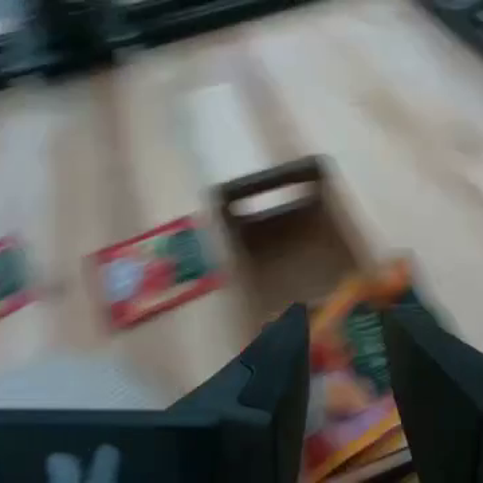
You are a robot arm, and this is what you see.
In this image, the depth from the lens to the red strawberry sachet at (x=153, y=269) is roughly 29 centimeters.
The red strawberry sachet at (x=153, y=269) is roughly 7 centimeters across.
